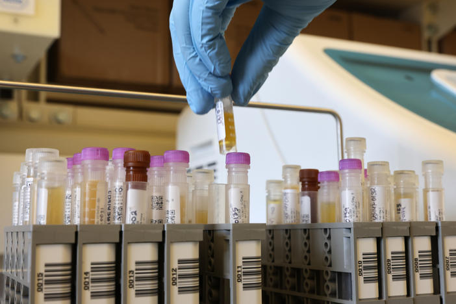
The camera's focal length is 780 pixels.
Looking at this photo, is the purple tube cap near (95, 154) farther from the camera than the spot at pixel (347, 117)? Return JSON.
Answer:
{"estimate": false}
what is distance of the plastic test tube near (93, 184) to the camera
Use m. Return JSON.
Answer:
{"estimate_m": 0.364}
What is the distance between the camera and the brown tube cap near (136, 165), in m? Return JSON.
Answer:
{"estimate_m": 0.362}
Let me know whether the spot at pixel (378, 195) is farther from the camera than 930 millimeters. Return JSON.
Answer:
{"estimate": false}
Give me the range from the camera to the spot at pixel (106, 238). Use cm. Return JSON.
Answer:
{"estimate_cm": 33.9}
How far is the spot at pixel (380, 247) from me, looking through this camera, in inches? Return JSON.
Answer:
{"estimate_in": 14.8}
